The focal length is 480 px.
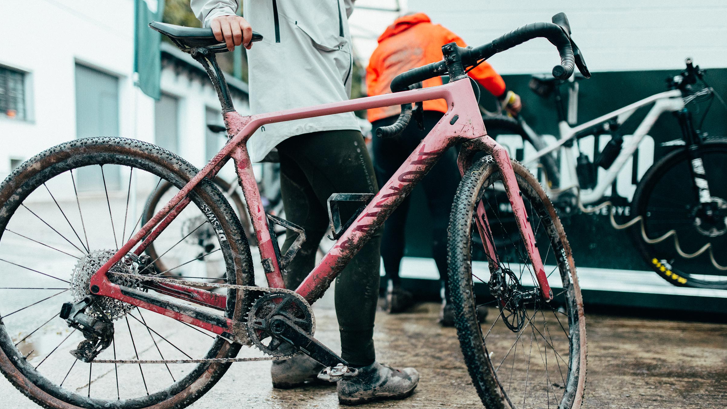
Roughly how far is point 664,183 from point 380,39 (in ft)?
6.55

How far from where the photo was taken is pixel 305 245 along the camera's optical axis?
1923 mm

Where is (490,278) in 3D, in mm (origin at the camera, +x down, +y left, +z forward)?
(225, -386, 1463)

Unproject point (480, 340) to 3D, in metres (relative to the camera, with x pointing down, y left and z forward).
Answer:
(0.35, -0.30, 1.25)

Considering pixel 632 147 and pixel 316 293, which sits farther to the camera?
pixel 632 147

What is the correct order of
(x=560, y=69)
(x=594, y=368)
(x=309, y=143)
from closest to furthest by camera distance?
1. (x=560, y=69)
2. (x=309, y=143)
3. (x=594, y=368)

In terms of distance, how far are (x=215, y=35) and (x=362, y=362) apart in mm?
1235

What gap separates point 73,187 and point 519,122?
8.56ft

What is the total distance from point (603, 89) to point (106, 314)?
3.13 m

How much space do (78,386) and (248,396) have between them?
0.67 metres

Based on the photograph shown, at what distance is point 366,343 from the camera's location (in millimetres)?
1786

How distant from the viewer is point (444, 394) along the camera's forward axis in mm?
1868

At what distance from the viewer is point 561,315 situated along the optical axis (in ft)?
9.79

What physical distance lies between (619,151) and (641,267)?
772mm

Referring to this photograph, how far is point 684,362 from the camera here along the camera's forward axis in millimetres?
2203

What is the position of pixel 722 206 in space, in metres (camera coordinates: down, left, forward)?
(0.01, -2.10, 2.81)

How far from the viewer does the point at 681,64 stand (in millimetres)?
3045

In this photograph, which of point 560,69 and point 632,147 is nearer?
point 560,69

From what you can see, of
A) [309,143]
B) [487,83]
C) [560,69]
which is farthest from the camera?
[487,83]

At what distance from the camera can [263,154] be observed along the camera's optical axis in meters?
1.72

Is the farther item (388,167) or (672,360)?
(388,167)

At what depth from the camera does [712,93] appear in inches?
111

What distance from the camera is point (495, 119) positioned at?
313 cm
